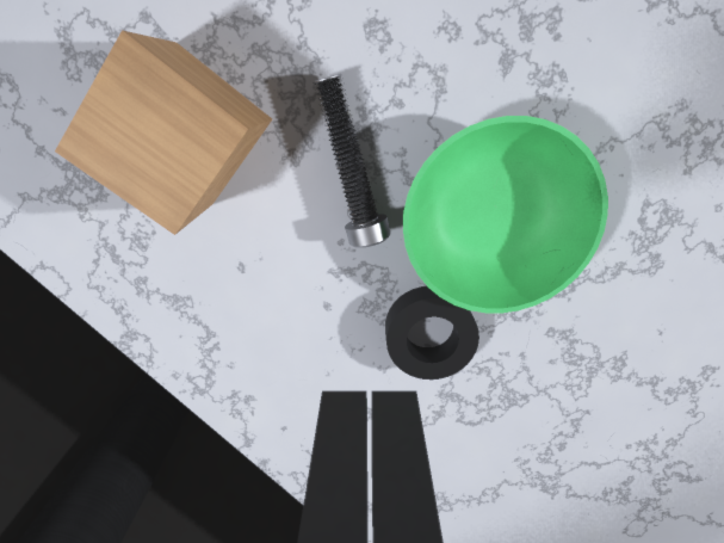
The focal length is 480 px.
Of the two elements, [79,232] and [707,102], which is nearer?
[707,102]

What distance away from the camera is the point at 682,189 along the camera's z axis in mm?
280

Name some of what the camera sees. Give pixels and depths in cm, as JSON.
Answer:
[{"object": "bowl", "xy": [505, 214], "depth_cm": 28.1}, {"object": "block", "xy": [161, 130], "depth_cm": 20.8}, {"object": "bolt", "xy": [351, 168], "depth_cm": 25.7}]

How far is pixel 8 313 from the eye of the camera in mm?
636

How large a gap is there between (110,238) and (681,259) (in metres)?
0.35

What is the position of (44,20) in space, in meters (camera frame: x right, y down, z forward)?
(-0.165, -0.130, 0.247)

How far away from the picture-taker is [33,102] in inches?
10.30

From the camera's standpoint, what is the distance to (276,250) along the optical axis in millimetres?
293

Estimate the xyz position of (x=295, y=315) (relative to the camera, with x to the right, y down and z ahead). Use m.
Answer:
(-0.043, 0.028, 0.309)

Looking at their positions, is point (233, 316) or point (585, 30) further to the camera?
point (233, 316)

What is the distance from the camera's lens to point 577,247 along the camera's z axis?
0.879 ft

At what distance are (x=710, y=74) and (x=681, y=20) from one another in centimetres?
3.3

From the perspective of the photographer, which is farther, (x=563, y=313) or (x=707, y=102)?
(x=563, y=313)

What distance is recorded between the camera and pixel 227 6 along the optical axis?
0.24 meters

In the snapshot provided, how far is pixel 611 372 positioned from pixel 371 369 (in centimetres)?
16.1

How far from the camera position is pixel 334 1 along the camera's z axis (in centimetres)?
24.4

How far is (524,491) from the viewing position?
36.2 cm

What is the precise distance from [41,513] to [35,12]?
483 mm
